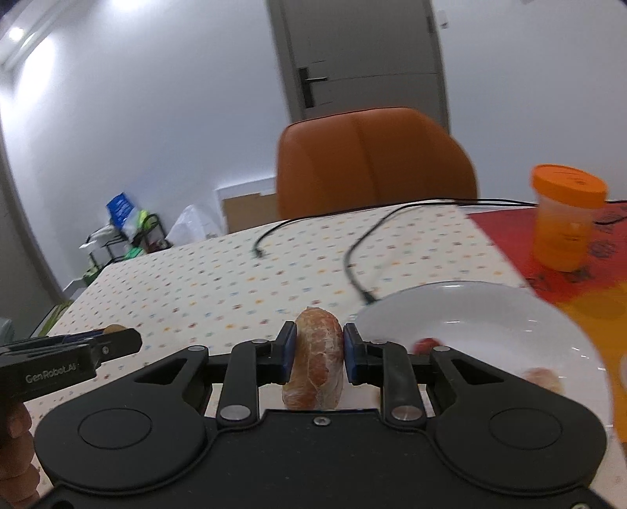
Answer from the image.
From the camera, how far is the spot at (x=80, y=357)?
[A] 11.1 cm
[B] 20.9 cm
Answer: A
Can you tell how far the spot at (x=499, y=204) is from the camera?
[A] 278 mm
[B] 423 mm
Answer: B
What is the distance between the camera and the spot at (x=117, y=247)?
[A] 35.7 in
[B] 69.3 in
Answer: B
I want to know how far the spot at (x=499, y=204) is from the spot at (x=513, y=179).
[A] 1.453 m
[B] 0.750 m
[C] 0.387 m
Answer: B
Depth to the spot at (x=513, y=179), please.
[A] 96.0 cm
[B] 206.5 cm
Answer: A
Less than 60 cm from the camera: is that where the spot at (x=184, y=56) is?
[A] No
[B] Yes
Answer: A
